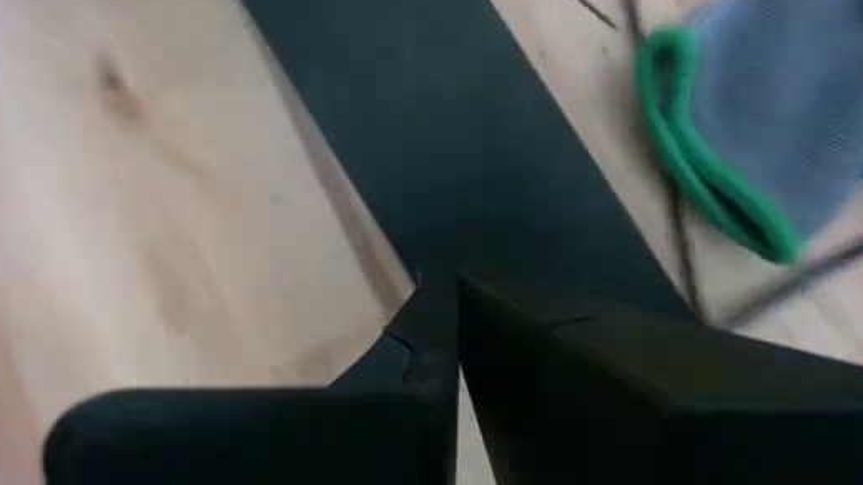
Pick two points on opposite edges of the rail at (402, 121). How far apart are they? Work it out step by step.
Physical size ≈ 7.0 cm
Opposite edges: (339, 161), (519, 48)
Size in pixels = √((519 − 339)² + (161 − 48)²) = 213 px
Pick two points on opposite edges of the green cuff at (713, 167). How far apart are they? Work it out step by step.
Physical size ≈ 7.1 cm
Opposite edges: (645, 40), (760, 254)
Size in pixels = √((760 − 645)² + (254 − 40)²) = 243 px
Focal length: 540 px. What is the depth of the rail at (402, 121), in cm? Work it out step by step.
Depth = focal length × physical size / size in pixels = 540 × 7.0 / 213 = 17.7 cm
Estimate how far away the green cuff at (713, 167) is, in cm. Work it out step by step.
Depth = focal length × physical size / size in pixels = 540 × 7.1 / 243 = 15.8 cm
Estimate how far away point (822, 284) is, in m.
0.169
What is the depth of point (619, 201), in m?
0.173
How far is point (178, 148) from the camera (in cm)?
18.3
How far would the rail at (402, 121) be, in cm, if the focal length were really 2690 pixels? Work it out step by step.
Depth = focal length × physical size / size in pixels = 2690 × 7.0 / 213 = 88.4 cm
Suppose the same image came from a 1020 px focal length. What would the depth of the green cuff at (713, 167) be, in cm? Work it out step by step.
Depth = focal length × physical size / size in pixels = 1020 × 7.1 / 243 = 29.8 cm
